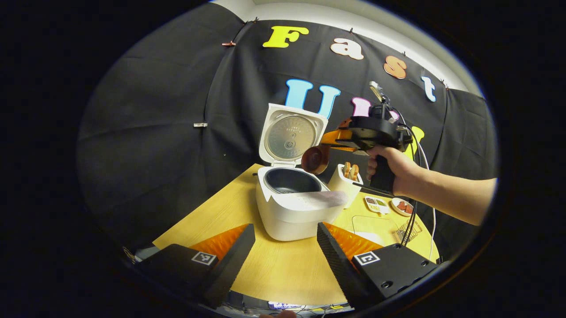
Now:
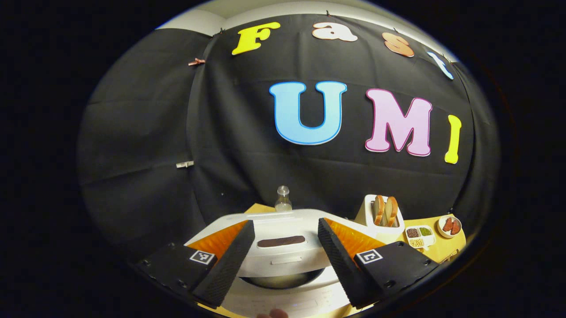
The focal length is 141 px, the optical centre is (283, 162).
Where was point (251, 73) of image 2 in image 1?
[275, 65]
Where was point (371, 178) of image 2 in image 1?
[343, 158]
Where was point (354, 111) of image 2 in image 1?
[340, 109]
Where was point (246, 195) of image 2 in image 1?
[246, 157]
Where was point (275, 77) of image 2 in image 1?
[292, 73]
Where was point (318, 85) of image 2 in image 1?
[321, 87]
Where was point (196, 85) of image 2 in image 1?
[224, 62]
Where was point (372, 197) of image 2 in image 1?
[343, 164]
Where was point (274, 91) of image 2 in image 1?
[289, 84]
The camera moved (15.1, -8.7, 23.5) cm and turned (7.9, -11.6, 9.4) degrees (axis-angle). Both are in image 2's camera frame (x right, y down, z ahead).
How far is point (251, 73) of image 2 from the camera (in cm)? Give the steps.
Same point in image 1: (275, 65)
Lens distortion: too large to triangulate
Depth by eye ≈ 55.5 cm
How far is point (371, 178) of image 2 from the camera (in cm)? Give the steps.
Same point in image 1: (343, 158)
Lens distortion: too large to triangulate
Depth by eye ≈ 49.4 cm
